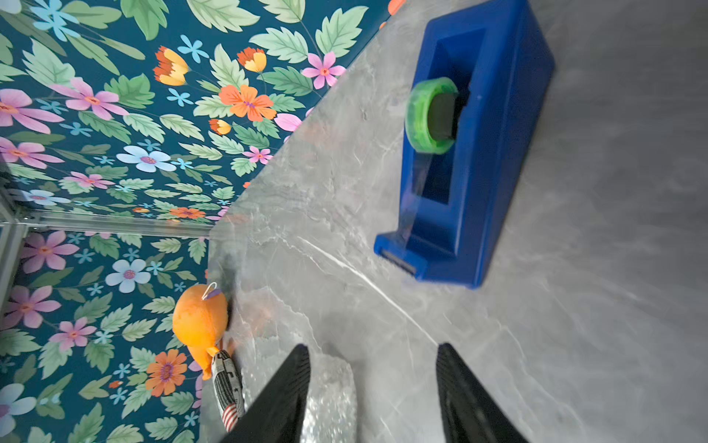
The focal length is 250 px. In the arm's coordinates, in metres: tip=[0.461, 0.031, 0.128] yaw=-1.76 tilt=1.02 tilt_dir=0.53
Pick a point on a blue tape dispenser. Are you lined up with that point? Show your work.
Blue tape dispenser: pixel (479, 153)
Going straight down, the gripper lands at: (488, 324)
Error right in the image ≈ 0.029 m (measured parallel to the ground, though from here the point appears left of the landing spot)
Error up in the image ≈ 0.089 m
Image right, in the arm's axes = (cos(yaw), sin(yaw)) = (cos(-1.76), sin(-1.76)) = (-0.188, -0.982)
Image up, in the arm's axes = (-sin(yaw), cos(yaw)) = (0.982, -0.188)
Move = error right × image right + error up × image up = 0.029 × (-0.188, -0.982) + 0.089 × (0.982, -0.188) = (0.082, -0.045) m
Target = tip + move = (0.461, 0.031) + (0.082, -0.045) = (0.543, -0.014) m
Length of the move = √(0.082² + (-0.045)²) = 0.094 m
Lined up (within 0.02 m)? 0.094 ≥ 0.02, so no
